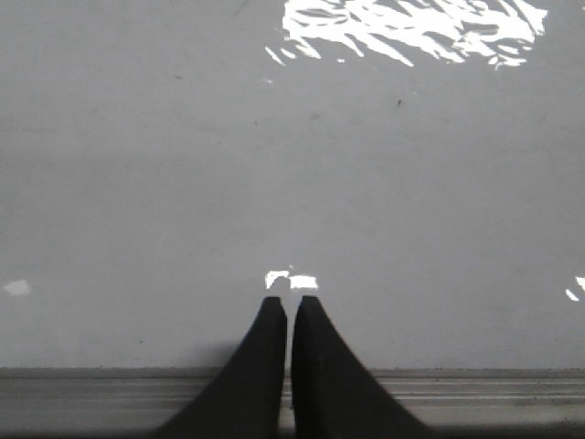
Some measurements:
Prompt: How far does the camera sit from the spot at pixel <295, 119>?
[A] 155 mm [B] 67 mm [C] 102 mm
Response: [A]

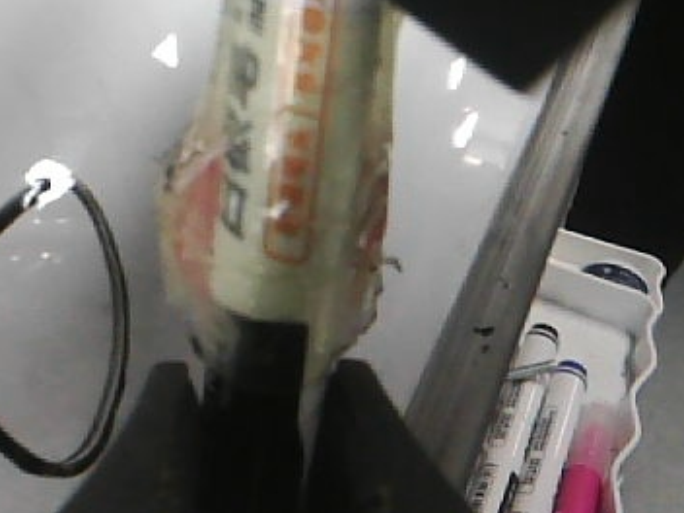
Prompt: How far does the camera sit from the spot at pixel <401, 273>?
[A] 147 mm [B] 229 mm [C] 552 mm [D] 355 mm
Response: [B]

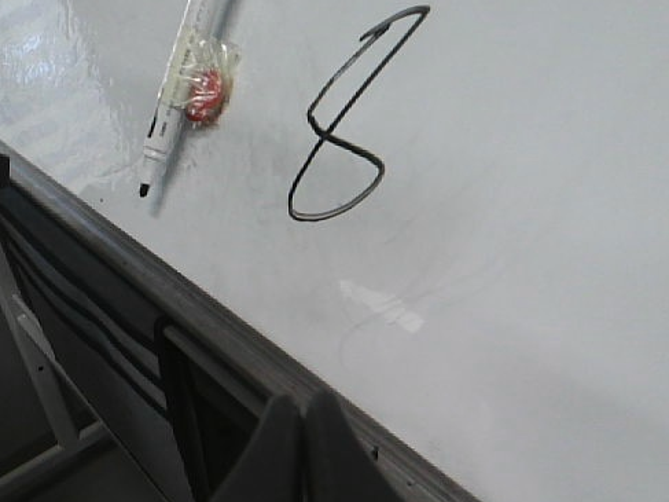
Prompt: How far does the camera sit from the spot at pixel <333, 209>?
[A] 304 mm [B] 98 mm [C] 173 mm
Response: [A]

